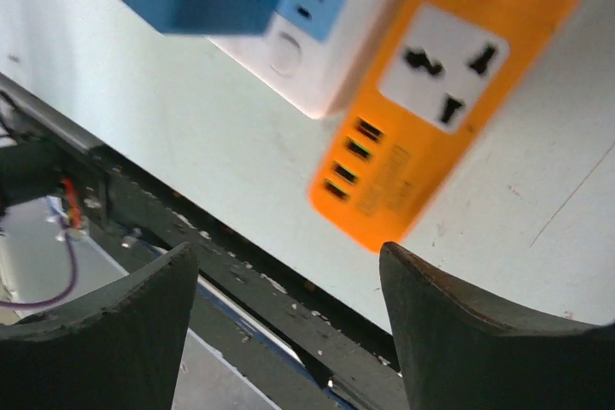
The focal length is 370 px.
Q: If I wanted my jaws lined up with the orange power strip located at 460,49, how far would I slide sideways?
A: right by 2.4 inches
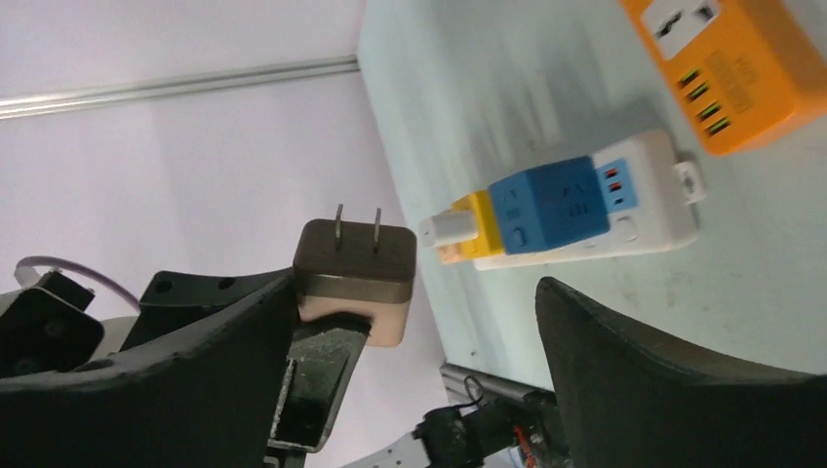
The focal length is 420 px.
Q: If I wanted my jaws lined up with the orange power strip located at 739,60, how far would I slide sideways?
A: right by 6.1 inches
